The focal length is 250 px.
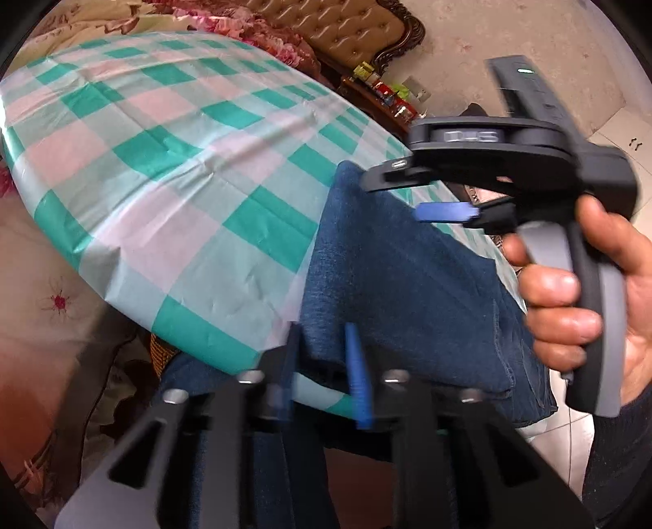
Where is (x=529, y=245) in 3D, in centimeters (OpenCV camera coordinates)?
(11.1, -1.2, 10.4)

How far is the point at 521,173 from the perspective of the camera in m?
0.091

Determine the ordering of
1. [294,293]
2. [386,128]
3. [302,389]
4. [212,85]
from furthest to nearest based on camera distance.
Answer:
[386,128]
[212,85]
[294,293]
[302,389]

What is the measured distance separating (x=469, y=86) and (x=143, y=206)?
1737mm

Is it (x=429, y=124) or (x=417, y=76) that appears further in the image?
(x=417, y=76)

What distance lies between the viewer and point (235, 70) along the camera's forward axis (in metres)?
0.287

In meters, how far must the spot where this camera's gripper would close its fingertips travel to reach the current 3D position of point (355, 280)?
0.043

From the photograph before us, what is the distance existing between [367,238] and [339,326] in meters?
0.088

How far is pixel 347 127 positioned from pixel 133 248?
0.389 m

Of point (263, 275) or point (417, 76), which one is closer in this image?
point (263, 275)

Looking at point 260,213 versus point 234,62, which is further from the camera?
point 234,62

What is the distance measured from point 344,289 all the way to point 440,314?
12.1cm

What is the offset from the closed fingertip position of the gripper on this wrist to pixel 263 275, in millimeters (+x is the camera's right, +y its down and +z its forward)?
(-36, -30, 14)

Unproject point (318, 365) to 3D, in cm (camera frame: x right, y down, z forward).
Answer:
(-0.3, 4.7, 11.5)

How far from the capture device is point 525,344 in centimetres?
36.5

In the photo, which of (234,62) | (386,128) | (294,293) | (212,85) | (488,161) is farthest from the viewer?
(386,128)

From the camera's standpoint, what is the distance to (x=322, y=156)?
26.6 centimetres

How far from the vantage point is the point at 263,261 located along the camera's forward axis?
0.489ft

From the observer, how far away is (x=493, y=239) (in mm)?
861

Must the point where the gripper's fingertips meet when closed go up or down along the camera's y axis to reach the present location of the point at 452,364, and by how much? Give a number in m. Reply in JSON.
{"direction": "down", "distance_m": 0.048}

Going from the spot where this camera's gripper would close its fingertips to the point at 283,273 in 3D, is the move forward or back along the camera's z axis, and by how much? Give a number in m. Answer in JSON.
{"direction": "forward", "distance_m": 0.022}

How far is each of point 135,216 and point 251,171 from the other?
10.1 cm

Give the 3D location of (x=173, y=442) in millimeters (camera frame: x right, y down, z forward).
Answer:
(-40, 47, 46)

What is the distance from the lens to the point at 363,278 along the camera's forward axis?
16.7 cm

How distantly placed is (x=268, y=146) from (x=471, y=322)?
284mm

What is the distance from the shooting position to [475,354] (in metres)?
0.220

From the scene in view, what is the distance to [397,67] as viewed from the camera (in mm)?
1085
